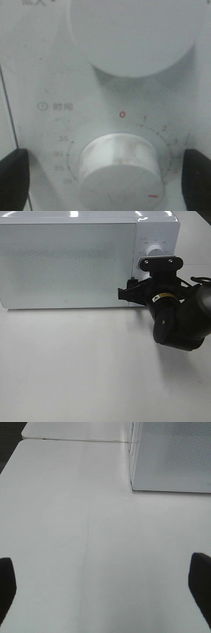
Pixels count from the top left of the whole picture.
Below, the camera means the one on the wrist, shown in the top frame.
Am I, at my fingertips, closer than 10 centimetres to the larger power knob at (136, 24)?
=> Yes.
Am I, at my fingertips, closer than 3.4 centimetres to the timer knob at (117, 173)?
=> Yes.
